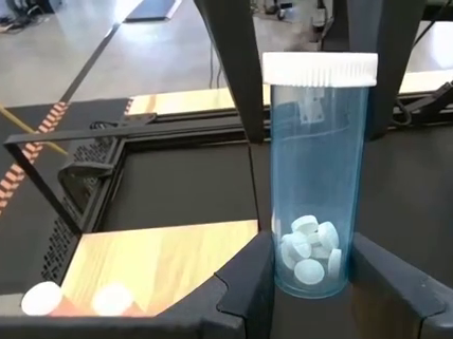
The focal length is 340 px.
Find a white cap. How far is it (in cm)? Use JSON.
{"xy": [302, 69], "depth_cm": 8.0}
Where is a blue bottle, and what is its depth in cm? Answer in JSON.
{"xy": [321, 82], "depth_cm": 8.0}
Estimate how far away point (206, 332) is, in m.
0.041
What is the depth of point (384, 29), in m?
0.085
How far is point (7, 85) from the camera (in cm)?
269.6
